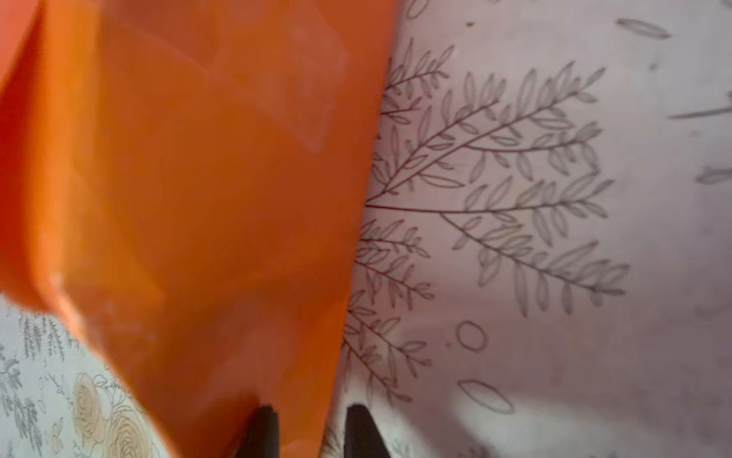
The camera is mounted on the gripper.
In this image, the depth of point [205, 414] is roughly 8.7 cm.
Between point [632, 418] and point [358, 192], the nearer to the camera turns out to be point [632, 418].
The distance between the lens and point [487, 446] is 10.1 cm.
The scene depth at point [261, 434] is 8.5 cm.
In camera coordinates, point [525, 90] has a depth of 9.4 cm.
The scene depth at point [375, 193] is 11.3 cm.
